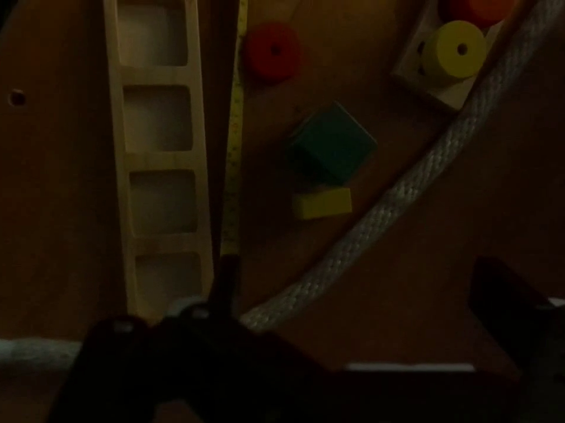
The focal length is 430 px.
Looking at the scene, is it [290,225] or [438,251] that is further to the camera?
[438,251]

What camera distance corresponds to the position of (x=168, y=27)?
265mm

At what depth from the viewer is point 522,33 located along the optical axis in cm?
30.8

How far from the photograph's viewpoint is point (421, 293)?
1.038ft

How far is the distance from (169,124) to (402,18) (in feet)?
0.577

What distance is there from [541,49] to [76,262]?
360mm

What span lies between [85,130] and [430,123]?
0.231 meters

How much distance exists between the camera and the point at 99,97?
0.263 m

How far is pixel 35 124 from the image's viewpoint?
0.257 metres

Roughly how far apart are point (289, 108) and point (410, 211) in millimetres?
113

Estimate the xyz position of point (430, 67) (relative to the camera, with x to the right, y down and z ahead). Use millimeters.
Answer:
(97, -94, 284)

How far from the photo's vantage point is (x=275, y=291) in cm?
29.4

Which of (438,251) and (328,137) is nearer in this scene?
(328,137)

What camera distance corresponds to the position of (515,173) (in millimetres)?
325

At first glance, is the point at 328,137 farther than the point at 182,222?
No

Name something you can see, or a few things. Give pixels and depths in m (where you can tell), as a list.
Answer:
- desk [46,246]: 0.262 m
- rope [394,202]
- measuring tape [234,135]: 0.278 m

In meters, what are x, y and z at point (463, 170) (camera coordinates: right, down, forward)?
(0.132, -0.030, 0.317)

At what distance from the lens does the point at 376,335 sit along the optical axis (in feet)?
1.020
